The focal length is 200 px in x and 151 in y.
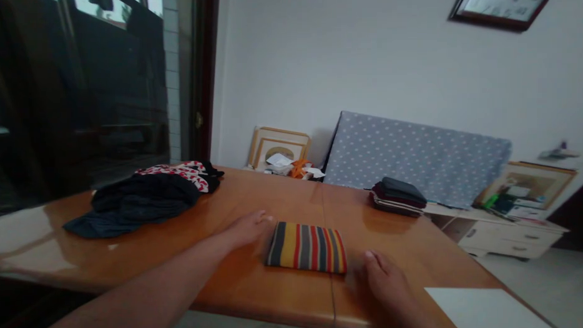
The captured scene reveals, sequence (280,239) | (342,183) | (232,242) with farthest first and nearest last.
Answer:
(342,183) > (280,239) > (232,242)

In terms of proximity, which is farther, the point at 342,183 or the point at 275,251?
the point at 342,183

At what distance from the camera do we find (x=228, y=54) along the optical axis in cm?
155.1

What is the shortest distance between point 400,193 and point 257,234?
0.61m

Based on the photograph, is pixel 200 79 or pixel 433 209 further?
pixel 433 209

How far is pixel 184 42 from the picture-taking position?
4.320 feet

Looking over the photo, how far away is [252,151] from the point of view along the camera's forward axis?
1.83m

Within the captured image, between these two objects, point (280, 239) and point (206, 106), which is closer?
point (280, 239)

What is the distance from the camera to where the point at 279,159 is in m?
1.70

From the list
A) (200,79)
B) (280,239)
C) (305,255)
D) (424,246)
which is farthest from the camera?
(200,79)

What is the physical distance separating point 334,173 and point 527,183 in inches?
78.30

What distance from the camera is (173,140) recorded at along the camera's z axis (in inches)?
64.41

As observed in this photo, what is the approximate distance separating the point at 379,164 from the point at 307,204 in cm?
102.0

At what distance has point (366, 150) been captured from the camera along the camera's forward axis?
4.962 feet

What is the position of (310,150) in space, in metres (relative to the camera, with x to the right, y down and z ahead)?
(0.161, -0.137, 1.688)

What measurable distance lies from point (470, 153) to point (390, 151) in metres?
0.62

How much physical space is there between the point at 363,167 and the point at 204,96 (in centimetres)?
132.1

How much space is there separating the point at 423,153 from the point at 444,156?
0.17m

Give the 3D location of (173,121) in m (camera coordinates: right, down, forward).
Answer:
(-0.877, -0.409, 1.568)

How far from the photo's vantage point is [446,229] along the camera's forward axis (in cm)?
163.1

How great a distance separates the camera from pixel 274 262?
39.6cm

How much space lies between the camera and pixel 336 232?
1.674ft

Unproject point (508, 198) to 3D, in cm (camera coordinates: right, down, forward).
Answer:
(196.7, 42.6, 169.6)
